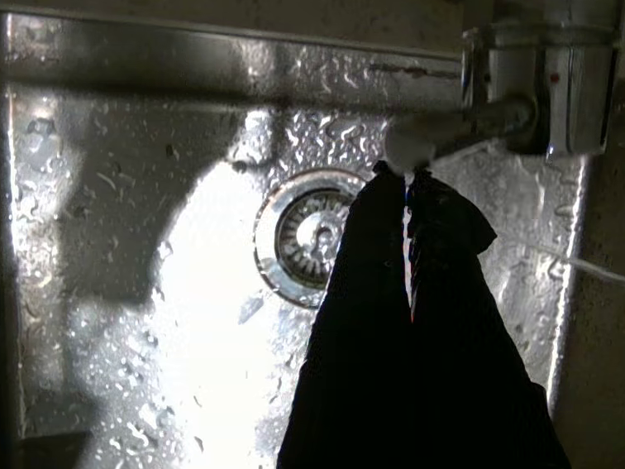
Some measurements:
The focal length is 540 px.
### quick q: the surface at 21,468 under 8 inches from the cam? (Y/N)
N

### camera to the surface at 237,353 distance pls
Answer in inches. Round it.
18 inches.

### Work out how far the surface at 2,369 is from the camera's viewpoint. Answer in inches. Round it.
Around 16 inches.

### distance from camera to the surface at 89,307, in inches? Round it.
Roughly 16 inches from the viewpoint.

